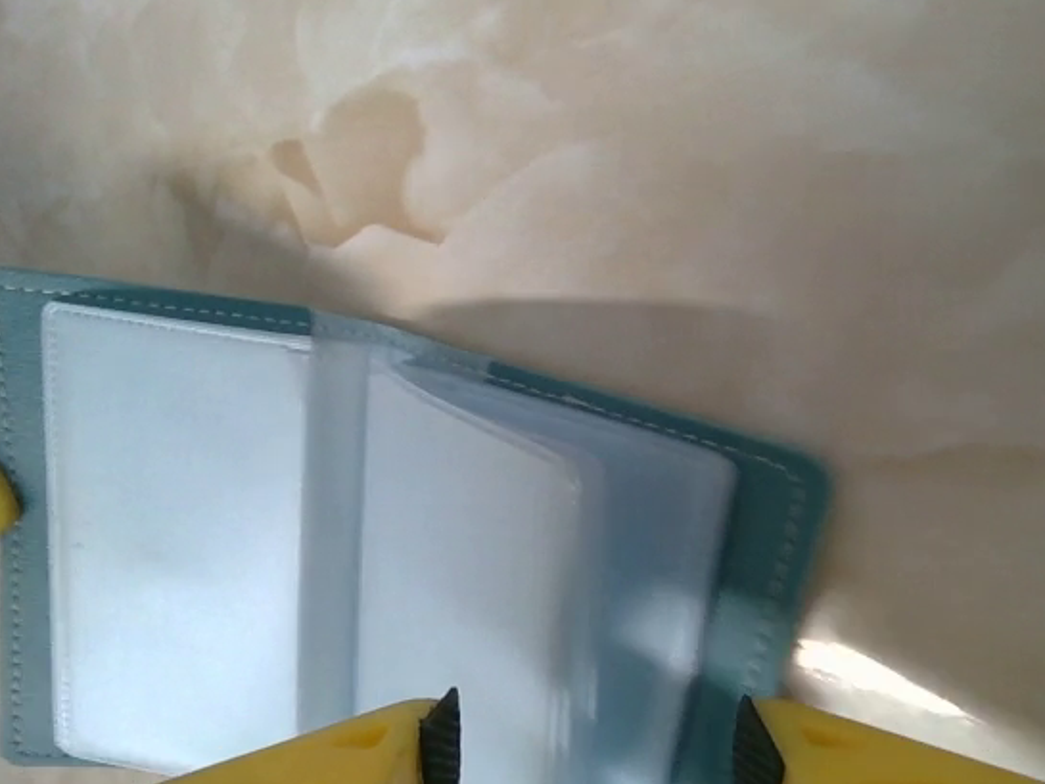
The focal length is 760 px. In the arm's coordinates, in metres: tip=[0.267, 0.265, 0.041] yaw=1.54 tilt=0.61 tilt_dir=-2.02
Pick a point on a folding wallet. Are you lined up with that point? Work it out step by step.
Folding wallet: at (169, 539)
Where the gripper would land, going straight down: (675, 662)
Offset right in the picture ≈ -0.097 m
Offset up in the picture ≈ 0.007 m
Picture right, in the arm's axes = (cos(yaw), sin(yaw)) = (cos(1.54), sin(1.54)) = (0.031, 1.000)
Picture up, in the arm's axes = (-sin(yaw), cos(yaw)) = (-1.000, 0.031)
Move = offset right · picture right + offset up · picture up = -0.097 · (0.031, 1.000) + 0.007 · (-1.000, 0.031) = (-0.010, -0.097) m
Target = tip + move = (0.267, 0.265) + (-0.010, -0.097) = (0.257, 0.168) m
Distance to move = √((-0.010)² + (-0.097)²) = 0.098 m
Lined up (within 0.02 m)? 0.098 ≥ 0.02, so no
